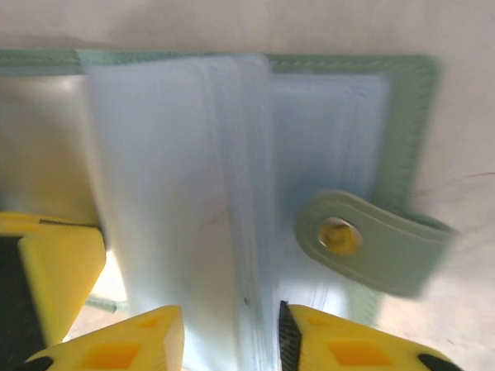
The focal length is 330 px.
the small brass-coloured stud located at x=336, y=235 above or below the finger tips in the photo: above
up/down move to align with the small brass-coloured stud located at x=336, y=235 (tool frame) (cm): up: 2.3
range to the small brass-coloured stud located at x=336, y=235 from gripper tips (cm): 3.8
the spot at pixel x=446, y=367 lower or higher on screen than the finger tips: lower
